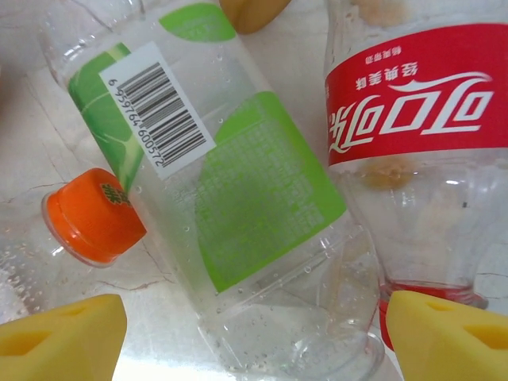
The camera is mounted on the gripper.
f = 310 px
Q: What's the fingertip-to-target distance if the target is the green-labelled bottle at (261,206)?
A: approx. 0.033 meters
